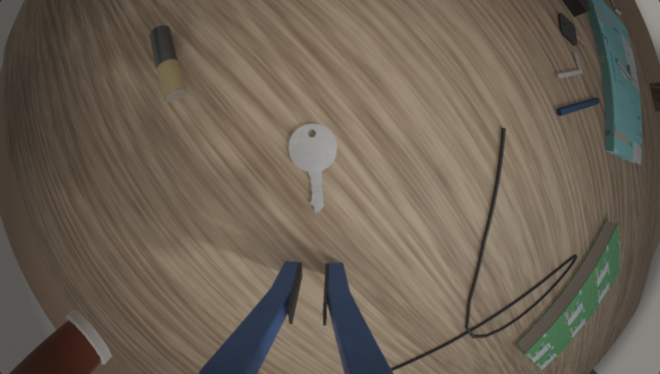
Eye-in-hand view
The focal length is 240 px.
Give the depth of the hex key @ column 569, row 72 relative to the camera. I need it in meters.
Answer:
0.100 m.
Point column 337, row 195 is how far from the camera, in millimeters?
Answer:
122 mm.
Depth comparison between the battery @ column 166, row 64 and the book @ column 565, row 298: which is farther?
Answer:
The book.
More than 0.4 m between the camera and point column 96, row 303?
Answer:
No.
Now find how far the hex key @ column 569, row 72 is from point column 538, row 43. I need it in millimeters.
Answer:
38 mm.
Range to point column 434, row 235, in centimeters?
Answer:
12.6 cm.
